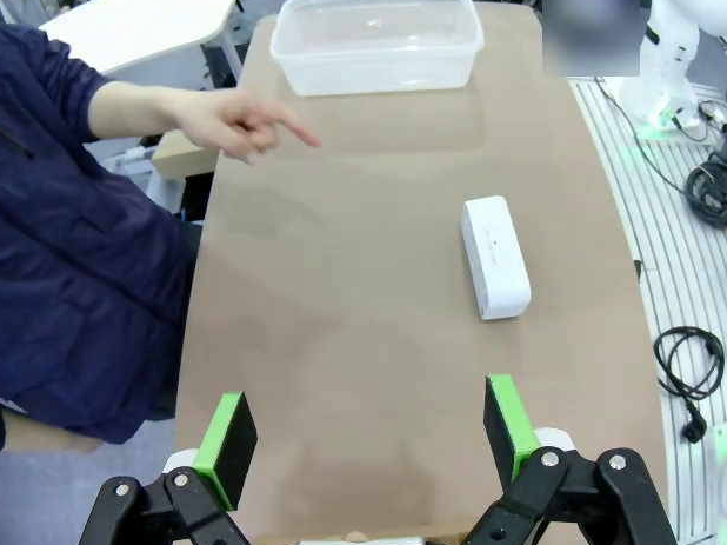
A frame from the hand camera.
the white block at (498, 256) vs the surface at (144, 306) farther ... surface at (144, 306)
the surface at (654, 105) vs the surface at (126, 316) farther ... surface at (654, 105)
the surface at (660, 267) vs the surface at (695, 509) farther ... surface at (660, 267)
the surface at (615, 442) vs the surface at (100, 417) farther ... surface at (100, 417)
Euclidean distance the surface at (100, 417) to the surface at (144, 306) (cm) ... 18
